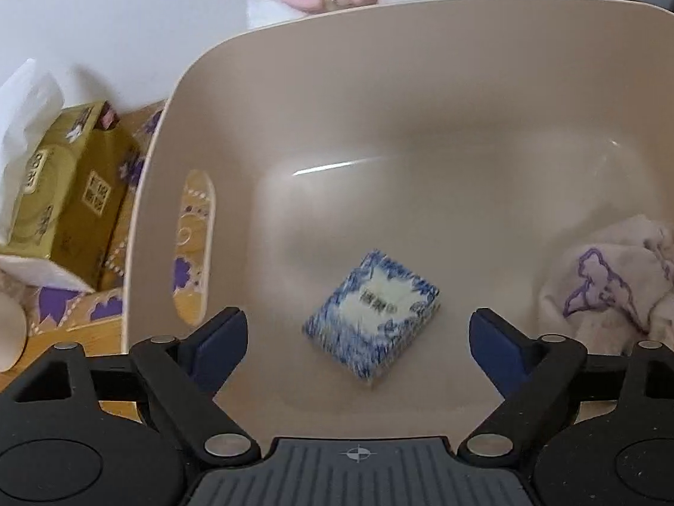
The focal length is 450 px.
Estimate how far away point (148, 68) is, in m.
0.350
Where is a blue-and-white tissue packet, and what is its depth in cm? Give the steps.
Pixel: (373, 315)
Edges: (335, 359), (410, 271)
Size in pixels = sqrt((410 - 335)^2 + (359 - 271)^2) = 116 px
Actual size: about 6.3 cm
Depth = focal length * actual size / size in pixels = 450 * 6.3 / 116 = 24.4 cm
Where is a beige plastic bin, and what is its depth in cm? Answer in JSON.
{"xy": [480, 70], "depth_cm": 24.8}
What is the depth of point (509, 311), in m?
0.245
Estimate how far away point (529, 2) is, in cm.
20.8
